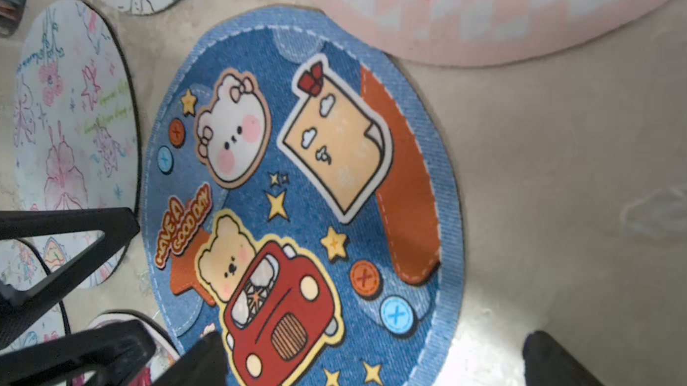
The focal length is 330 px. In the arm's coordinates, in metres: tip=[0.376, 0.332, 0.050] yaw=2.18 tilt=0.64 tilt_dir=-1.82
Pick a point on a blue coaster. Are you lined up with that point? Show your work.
Blue coaster: pixel (300, 215)
Going straight down, the gripper lands at: (414, 314)
Error right in the picture: about -0.053 m
Error up in the picture: about 0.031 m
Picture right, in the arm's axes = (cos(yaw), sin(yaw)) = (cos(2.18), sin(2.18)) = (-0.572, 0.820)
Picture up, in the arm's axes = (-sin(yaw), cos(yaw)) = (-0.820, -0.572)
Move = error right * picture right + error up * picture up = -0.053 * (-0.572, 0.820) + 0.031 * (-0.820, -0.572) = (0.005, -0.061) m
New position = tip + move = (0.376, 0.332) + (0.005, -0.061) = (0.381, 0.271) m
Distance to move = sqrt(0.005^2 + (-0.061)^2) = 0.061 m
Lined up (within 0.02 m)? 0.061 >= 0.02, so no
